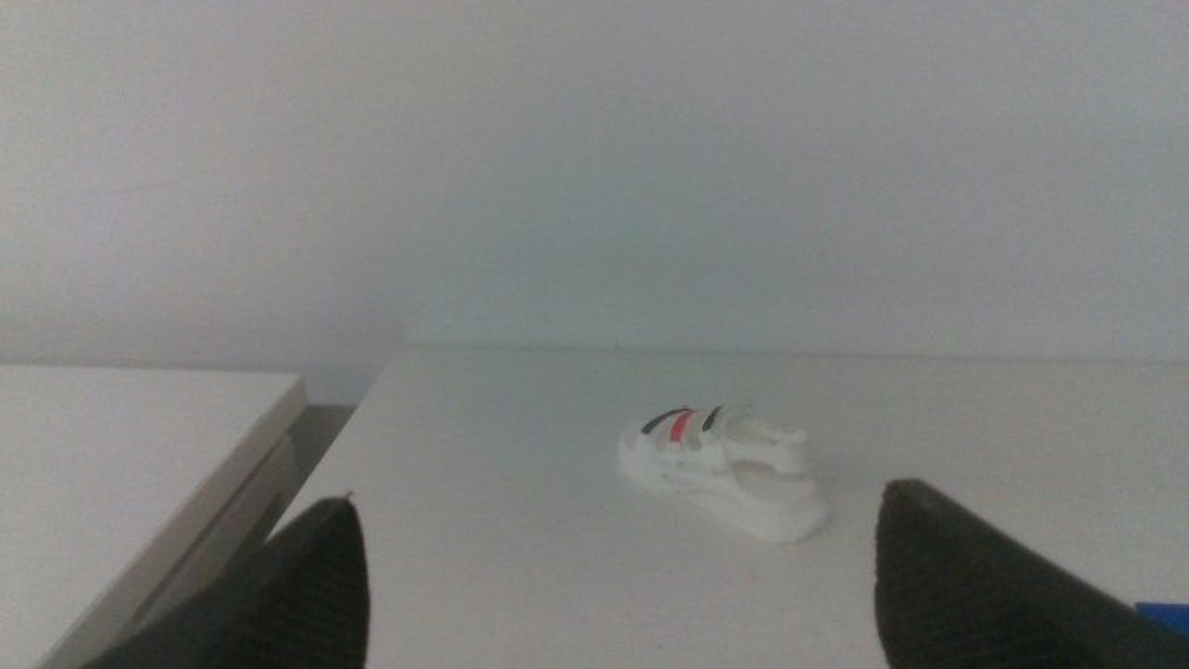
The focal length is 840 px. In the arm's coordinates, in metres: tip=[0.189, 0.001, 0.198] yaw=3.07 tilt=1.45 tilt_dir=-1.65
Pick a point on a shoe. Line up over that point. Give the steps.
Shoe: pixel (725, 472)
Spot straight below the gripper: below the picture
Gap right in the picture ≈ 0.077 m
Gap up in the picture ≈ 0.292 m
Picture right, in the arm's axes = (cos(yaw), sin(yaw)) = (cos(3.07), sin(3.07)) = (-0.997, 0.072)
Picture up, in the arm's axes = (-sin(yaw), cos(yaw)) = (-0.072, -0.997)
Move = gap right · picture right + gap up · picture up = 0.077 · (-0.997, 0.072) + 0.292 · (-0.072, -0.997) = (-0.098, -0.286) m
New position = tip + move = (0.189, 0.001) + (-0.098, -0.286) = (0.091, -0.285) m
Distance to move = √((-0.098)² + (-0.286)²) = 0.302 m
Lined up before the move (within 0.02 m)? 0.302 ≥ 0.02, so no
